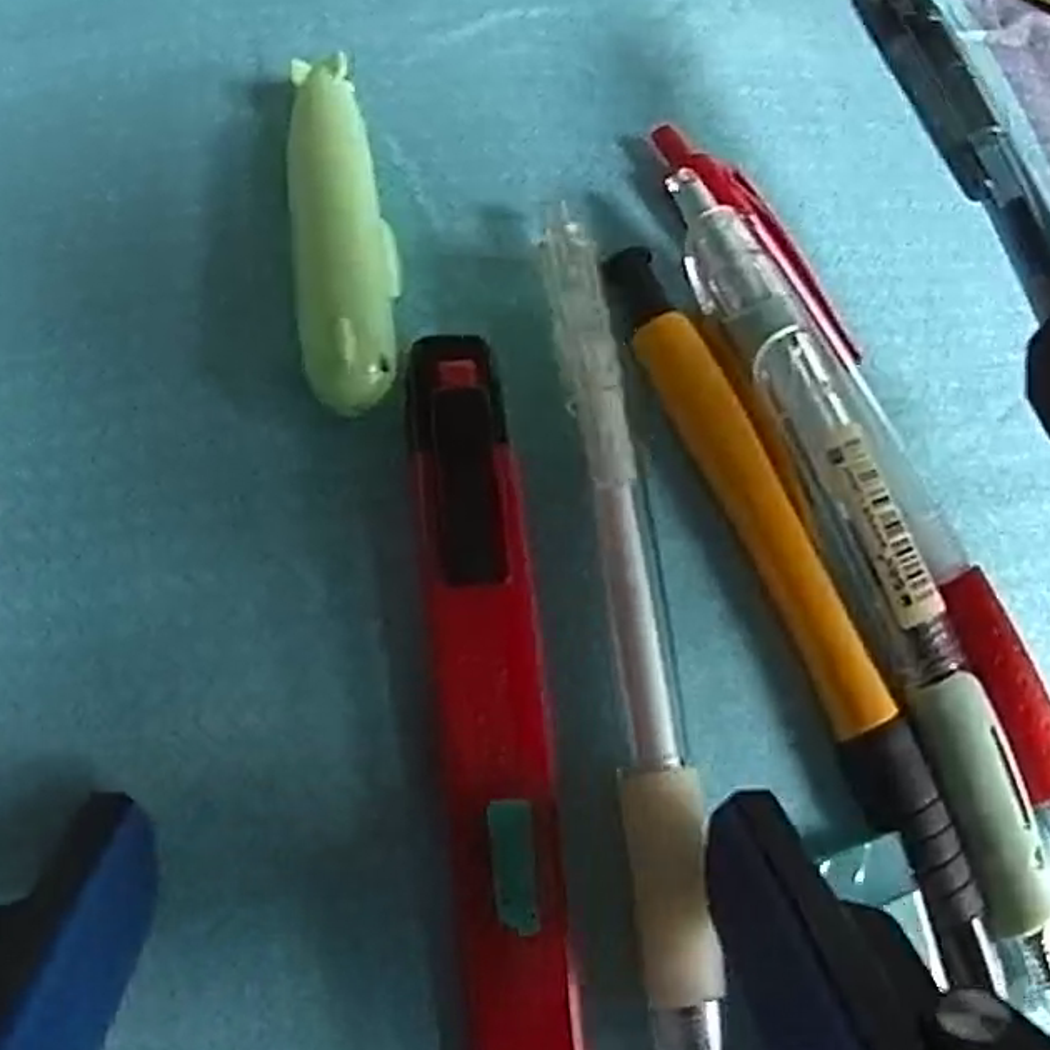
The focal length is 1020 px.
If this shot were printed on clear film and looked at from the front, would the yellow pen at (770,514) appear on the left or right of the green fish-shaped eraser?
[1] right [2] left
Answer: 1
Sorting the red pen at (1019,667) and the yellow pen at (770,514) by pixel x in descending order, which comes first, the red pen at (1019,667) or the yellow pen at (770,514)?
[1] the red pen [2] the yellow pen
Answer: 1
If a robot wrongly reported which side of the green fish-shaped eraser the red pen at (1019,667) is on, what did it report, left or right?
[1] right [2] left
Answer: 2
